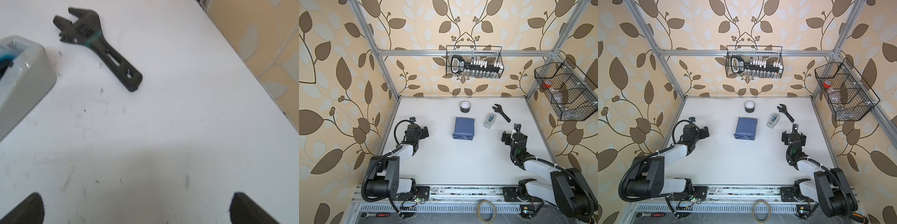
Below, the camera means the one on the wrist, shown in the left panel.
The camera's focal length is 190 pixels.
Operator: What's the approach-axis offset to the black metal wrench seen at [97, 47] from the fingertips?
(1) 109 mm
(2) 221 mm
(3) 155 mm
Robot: 2
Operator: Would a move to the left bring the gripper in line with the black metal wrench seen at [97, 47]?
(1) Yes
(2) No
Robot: 1
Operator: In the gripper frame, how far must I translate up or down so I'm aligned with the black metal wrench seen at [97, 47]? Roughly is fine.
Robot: 20 mm up
